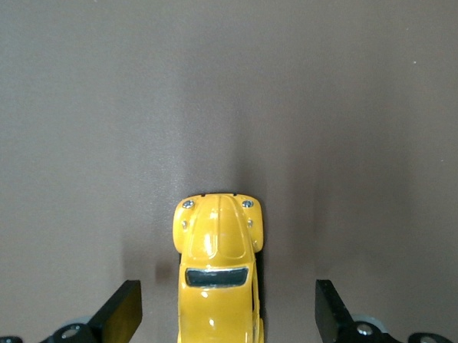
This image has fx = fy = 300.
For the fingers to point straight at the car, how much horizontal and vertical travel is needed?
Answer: left 3 mm, then up 16 mm
